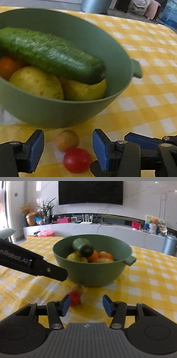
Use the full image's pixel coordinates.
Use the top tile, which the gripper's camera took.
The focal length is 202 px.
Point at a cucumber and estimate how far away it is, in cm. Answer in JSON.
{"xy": [48, 54], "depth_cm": 19.4}
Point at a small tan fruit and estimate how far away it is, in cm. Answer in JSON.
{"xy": [67, 140], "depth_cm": 21.2}
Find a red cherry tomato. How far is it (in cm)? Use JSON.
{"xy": [76, 160], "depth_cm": 19.6}
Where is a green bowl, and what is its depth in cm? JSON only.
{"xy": [56, 110], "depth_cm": 18.0}
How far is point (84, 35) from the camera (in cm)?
31.1
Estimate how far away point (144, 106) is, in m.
0.319
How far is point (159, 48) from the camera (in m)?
0.517
